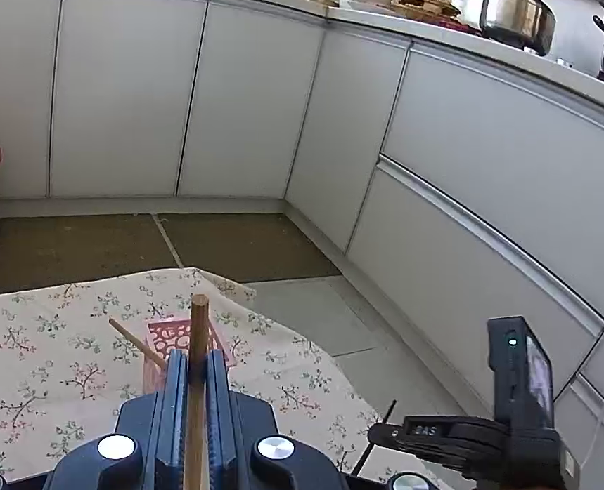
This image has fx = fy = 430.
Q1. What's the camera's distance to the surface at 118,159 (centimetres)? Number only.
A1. 118.7

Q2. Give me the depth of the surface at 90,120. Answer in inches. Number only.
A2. 42.4

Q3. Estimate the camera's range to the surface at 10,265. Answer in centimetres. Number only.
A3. 93.0

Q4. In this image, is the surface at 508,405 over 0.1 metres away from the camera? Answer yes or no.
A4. yes

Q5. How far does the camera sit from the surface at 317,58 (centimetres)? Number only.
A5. 134.4

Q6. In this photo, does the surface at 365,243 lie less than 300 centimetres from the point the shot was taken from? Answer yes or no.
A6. yes

